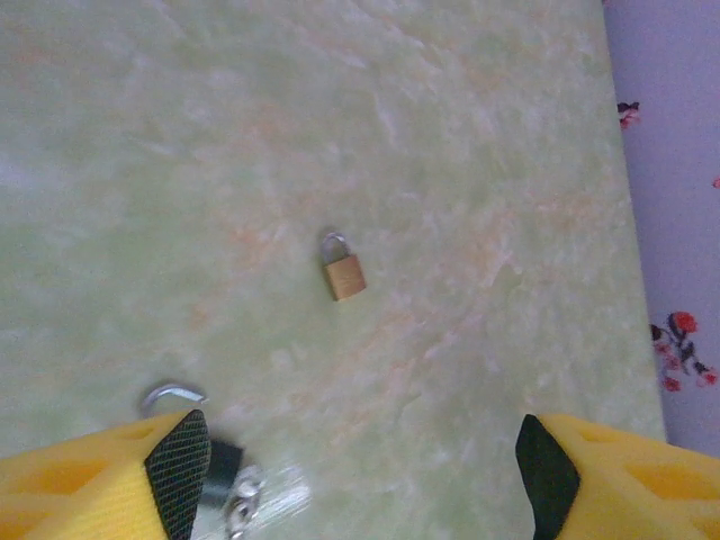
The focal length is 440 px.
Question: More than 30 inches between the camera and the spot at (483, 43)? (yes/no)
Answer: no

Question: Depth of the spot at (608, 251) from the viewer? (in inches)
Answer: around 20.3 inches

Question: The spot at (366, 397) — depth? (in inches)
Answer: around 11.8 inches

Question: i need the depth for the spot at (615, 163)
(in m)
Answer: around 0.543 metres

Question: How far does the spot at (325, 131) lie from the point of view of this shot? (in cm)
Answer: around 29.4 centimetres

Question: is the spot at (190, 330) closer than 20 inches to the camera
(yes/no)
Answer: yes

